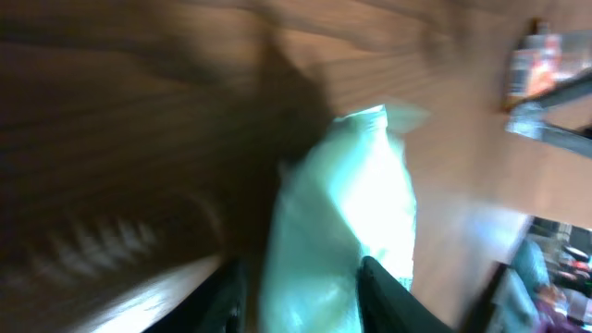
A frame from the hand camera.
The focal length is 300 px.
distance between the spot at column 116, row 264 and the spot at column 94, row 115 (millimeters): 41
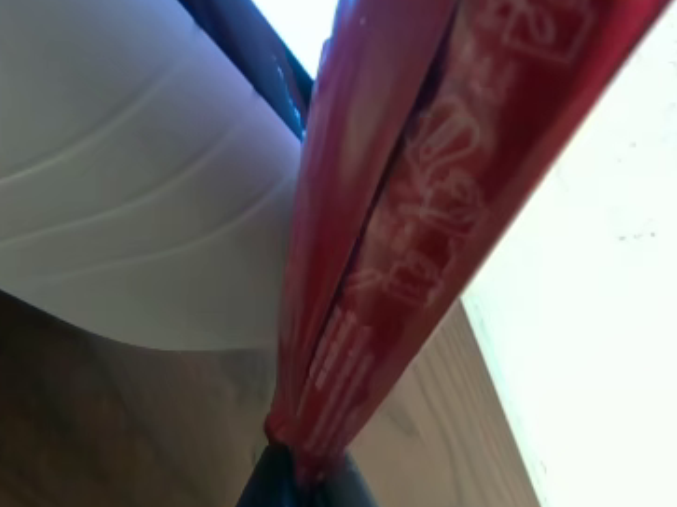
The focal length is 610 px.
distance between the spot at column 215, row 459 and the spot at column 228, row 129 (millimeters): 109
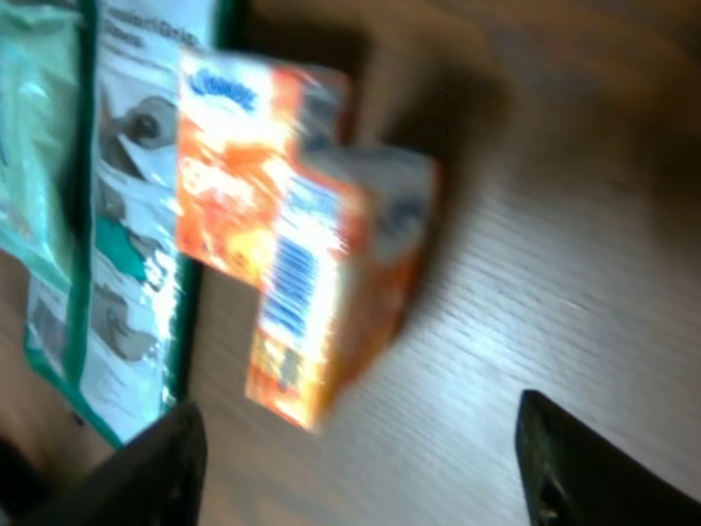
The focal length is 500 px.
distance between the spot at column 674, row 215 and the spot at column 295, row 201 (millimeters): 93
